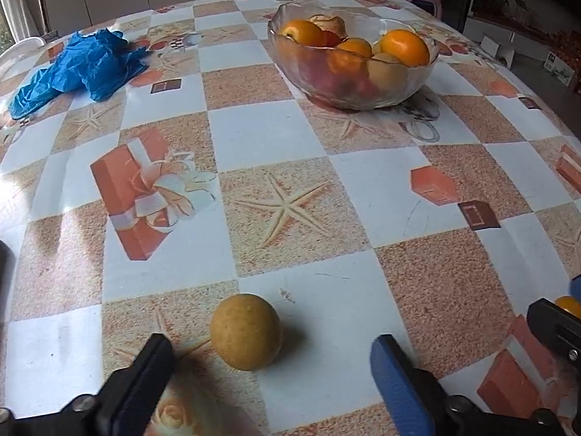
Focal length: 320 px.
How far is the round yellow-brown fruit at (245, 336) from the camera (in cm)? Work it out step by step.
Real size ≈ 2.6 cm
Edges: (245, 294), (245, 370)
Apparent size = 370 − 294 = 76 px
Distance from the camera = focal length × real size / apparent size = 320 × 2.6 / 76 = 10.9 cm
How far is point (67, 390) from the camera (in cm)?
10.9
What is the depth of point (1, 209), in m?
0.166
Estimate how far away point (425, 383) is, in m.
0.079
